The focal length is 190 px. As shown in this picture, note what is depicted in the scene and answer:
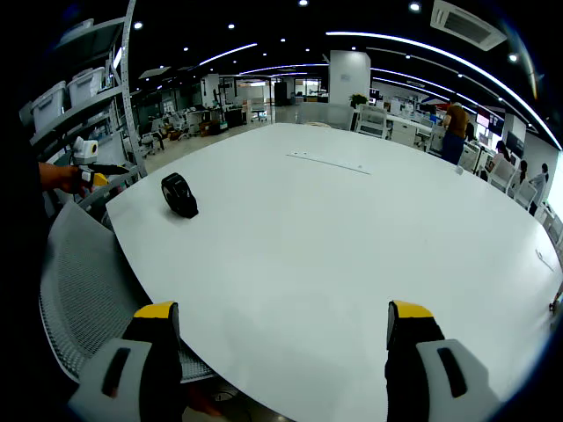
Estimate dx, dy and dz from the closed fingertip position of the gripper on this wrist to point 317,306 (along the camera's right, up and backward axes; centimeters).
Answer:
(3.7, -5.1, -8.9)

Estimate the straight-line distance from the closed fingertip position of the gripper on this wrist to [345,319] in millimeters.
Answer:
120

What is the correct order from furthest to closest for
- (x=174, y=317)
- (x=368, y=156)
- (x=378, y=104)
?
1. (x=378, y=104)
2. (x=368, y=156)
3. (x=174, y=317)

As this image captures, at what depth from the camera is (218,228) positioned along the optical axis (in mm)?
337

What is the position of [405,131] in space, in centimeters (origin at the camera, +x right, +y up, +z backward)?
(199.4, 141.5, -233.8)

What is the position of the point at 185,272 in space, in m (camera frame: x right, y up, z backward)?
(-0.156, -0.086, -0.255)

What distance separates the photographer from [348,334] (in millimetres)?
180

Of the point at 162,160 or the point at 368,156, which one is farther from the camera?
the point at 162,160

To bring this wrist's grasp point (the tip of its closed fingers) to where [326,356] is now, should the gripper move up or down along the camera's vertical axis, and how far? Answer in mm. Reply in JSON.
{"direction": "down", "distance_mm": 93}

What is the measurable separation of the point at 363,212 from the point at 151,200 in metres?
0.546

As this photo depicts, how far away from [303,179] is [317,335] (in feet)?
1.242

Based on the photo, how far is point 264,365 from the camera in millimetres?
156

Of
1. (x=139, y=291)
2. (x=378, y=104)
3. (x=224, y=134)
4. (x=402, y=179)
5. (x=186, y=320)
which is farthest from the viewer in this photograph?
(x=378, y=104)

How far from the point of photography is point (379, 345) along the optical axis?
16.1 cm

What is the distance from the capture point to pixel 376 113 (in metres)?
2.338

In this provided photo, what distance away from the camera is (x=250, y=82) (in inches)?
195.87

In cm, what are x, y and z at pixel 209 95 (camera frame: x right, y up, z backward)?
(-238.7, 391.7, -467.8)

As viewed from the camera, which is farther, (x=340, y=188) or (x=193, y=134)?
(x=193, y=134)

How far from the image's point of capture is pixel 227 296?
0.742ft

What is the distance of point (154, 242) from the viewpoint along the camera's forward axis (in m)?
0.305

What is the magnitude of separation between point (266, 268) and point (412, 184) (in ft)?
1.652

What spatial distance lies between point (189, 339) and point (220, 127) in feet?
16.458

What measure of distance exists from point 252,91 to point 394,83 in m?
4.739

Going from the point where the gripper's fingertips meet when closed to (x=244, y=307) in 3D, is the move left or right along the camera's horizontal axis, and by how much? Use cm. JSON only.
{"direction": "left", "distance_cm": 5.4}

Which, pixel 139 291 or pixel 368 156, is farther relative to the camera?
pixel 368 156

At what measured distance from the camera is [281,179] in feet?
1.580

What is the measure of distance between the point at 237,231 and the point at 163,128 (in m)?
5.617
